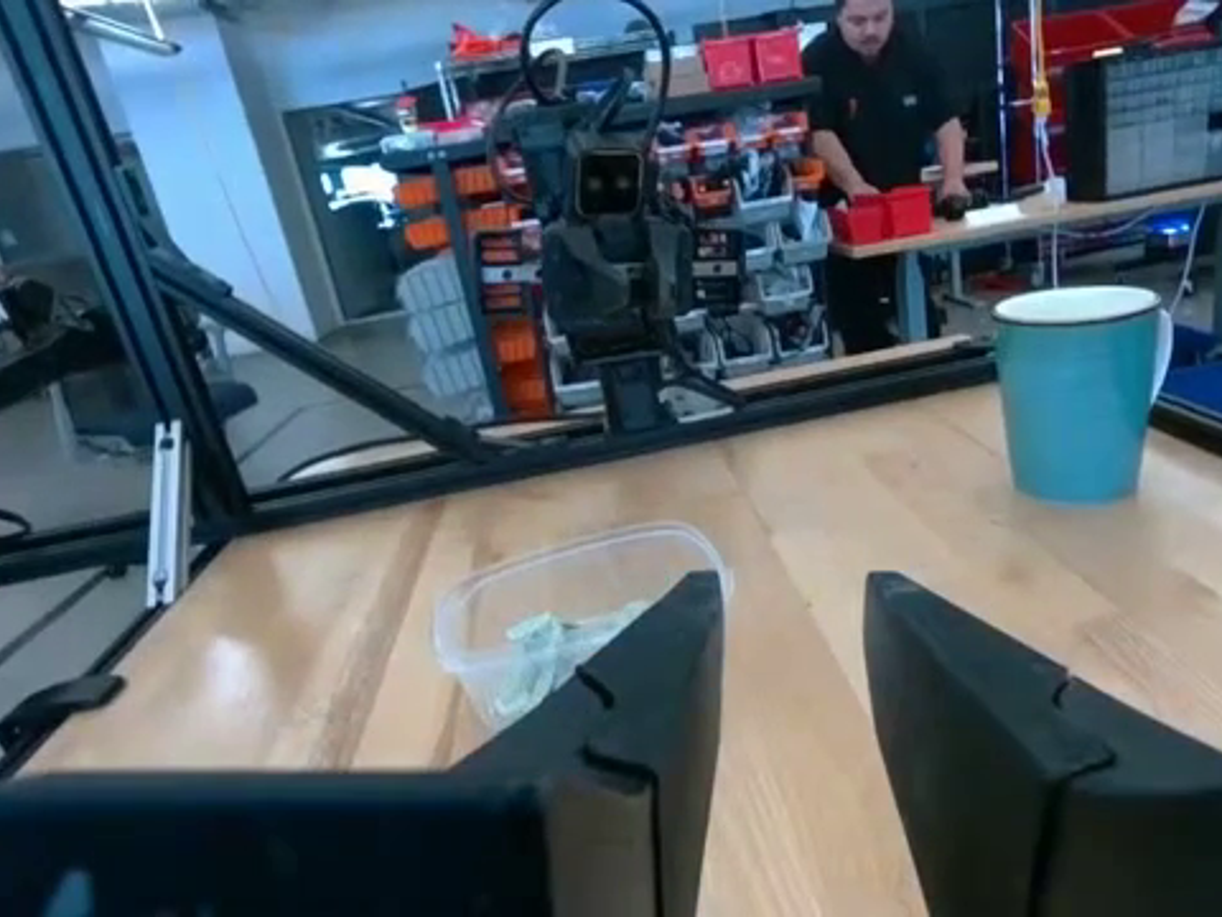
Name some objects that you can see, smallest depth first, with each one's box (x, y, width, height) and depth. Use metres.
1. clear plastic container: [433, 522, 300, 207]; 0.456 m
2. teal mug: [995, 288, 179, 216]; 0.475 m
3. red bin: [700, 36, 56, 56]; 2.078 m
4. red bin: [751, 28, 53, 56]; 2.104 m
5. gray storage bin: [779, 201, 53, 64]; 2.160 m
6. orange storage bin: [792, 158, 33, 38]; 2.170 m
7. red bin: [830, 196, 58, 49]; 2.186 m
8. red bin: [881, 186, 51, 51]; 2.192 m
9. gray storage bin: [748, 265, 67, 51]; 2.220 m
10. gray storage bin: [715, 313, 59, 64]; 2.259 m
11. gray storage bin: [771, 306, 59, 61]; 2.323 m
12. orange storage bin: [395, 176, 43, 33]; 2.487 m

